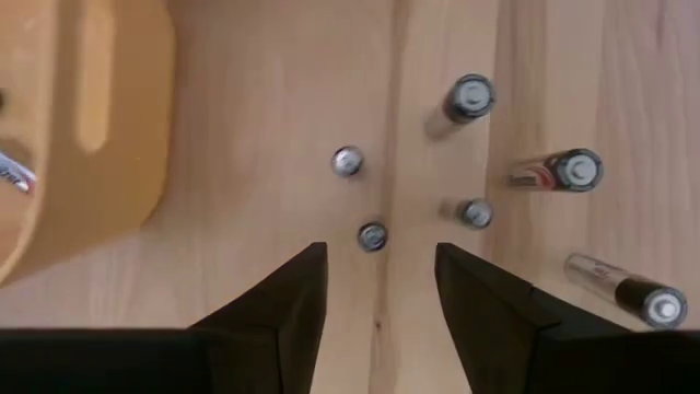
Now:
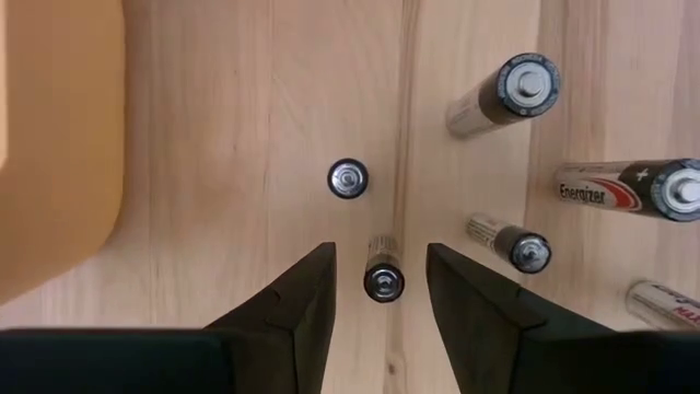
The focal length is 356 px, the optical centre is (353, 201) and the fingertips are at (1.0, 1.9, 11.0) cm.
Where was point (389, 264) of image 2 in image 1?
[378, 223]
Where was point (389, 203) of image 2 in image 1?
[380, 189]
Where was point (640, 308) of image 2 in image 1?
[573, 273]
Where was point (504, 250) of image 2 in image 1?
[459, 216]
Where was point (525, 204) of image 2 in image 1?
[486, 190]
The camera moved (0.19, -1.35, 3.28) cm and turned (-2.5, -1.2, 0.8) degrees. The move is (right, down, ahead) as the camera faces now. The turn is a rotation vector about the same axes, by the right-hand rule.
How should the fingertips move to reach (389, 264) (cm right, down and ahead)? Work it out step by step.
In image 1: (378, 223)
Lens distortion: small
With the camera's turn undone = (378, 223) rotated by (2.5, 1.2, -0.8) degrees = (386, 207)
Parallax in y = 207 - 264 = -57 px
Pixels from centre = 207 - 201 = 6 px
Depth = (focal length * move down - pixels from centre * move ahead) / parallax = (356 * (-1.35) - 6 * 3.28) / (-57) = (-480.6 - 19.68) / (-57) = -500.28 / (-57) = 8.8 cm
Right of the camera = (x - centre x) * depth / focal length = (389 - 353) * 8.8 / 356 = 0.9 cm
Down from the camera = (y - centre y) * depth / focal length = (264 - 201) * 8.8 / 356 = 1.6 cm
Offset = (right, down, depth) - fingertips = (0.9, 1.6, 8.8) - (1.0, 1.9, 11.0) = (-0.1, -0.3, -2.2) cm
Between the fingers? maybe
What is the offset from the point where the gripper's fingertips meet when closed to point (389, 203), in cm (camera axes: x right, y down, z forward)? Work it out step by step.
In image 1: (380, 189)
Lens distortion: small
With the camera's turn undone = (380, 189) rotated by (2.5, 1.2, -0.8) degrees = (387, 173)
Parallax in y = 173 - 203 = -30 px
Pixels from centre = 173 - 201 = -28 px
Depth = (focal length * move down - pixels from centre * move ahead) / parallax = (356 * (-1.35) - (-28) * 3.28) / (-30) = (-480.6 - (-91.84)) / (-30) = -388.76 / (-30) = 13.0 cm
Right of the camera = (x - centre x) * depth / focal length = (389 - 353) * 13.0 / 356 = 1.3 cm
Down from the camera = (y - centre y) * depth / focal length = (203 - 201) * 13.0 / 356 = 0.1 cm
Offset = (right, down, depth) - fingertips = (1.3, 0.1, 13.0) - (1.0, 1.9, 11.0) = (0.3, -1.8, 2.0) cm
Between the fingers? no
